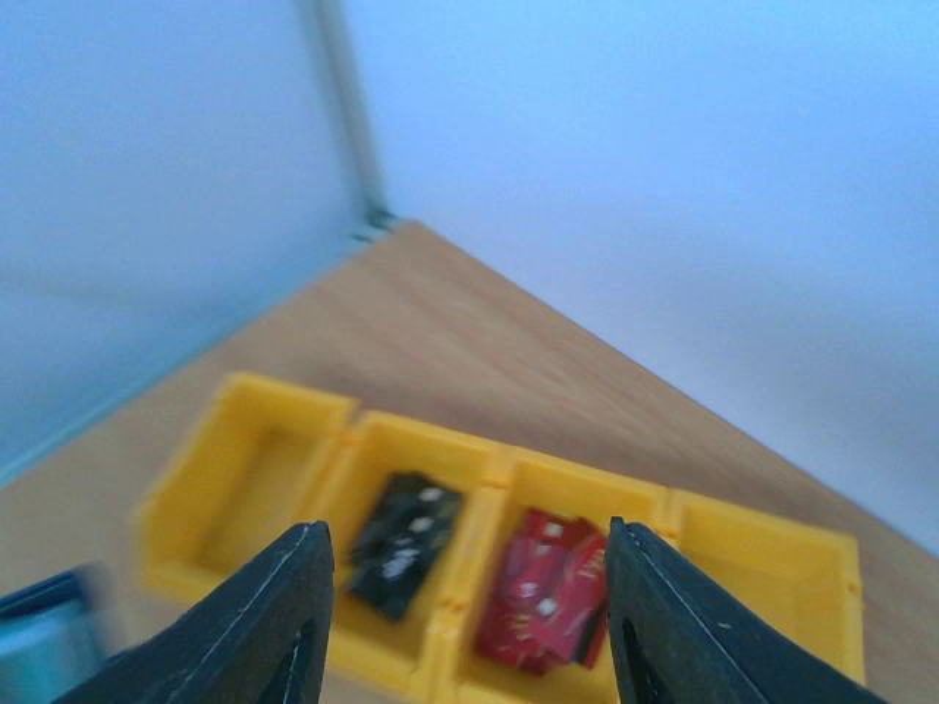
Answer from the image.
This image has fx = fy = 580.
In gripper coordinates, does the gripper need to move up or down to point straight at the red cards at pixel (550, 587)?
Down.
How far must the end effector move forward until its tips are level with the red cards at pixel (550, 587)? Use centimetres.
About 23.7cm.
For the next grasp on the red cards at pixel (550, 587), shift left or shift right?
Right.
